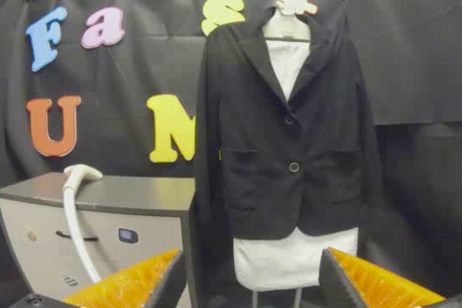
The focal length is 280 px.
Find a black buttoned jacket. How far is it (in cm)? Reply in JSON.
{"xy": [289, 130], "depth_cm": 63.7}
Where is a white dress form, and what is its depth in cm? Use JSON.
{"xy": [294, 259], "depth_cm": 61.8}
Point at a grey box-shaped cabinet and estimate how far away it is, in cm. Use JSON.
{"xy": [114, 234], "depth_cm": 49.3}
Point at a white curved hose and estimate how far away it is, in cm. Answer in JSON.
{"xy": [75, 234], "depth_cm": 41.3}
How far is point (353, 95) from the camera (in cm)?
66.5
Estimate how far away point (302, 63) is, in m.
0.66
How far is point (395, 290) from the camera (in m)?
0.09
